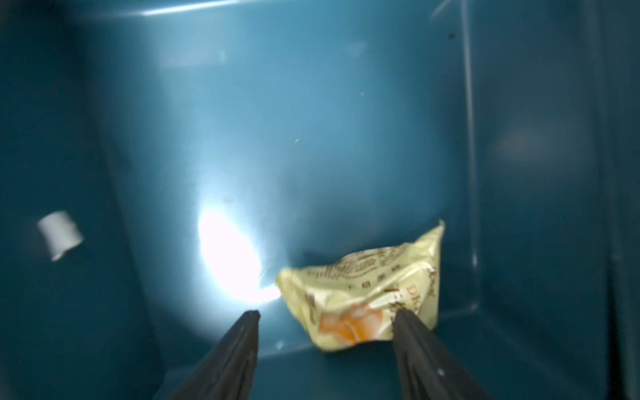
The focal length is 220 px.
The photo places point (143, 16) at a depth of 4.3 in.
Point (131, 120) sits 4.5 in from the camera.
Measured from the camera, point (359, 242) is 5.3 in away.
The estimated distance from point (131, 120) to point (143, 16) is 1.9 in.
